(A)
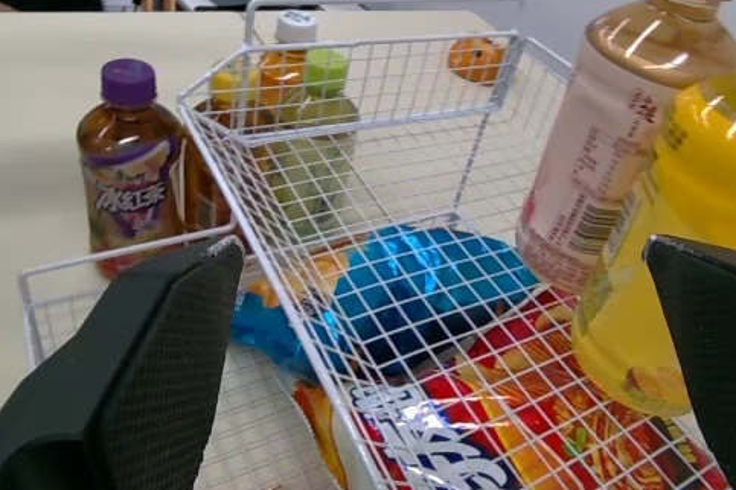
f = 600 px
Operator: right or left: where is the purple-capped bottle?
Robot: Left.
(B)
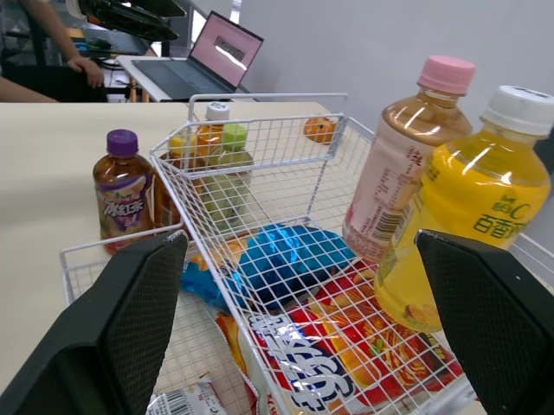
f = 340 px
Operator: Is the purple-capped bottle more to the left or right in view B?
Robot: Left.
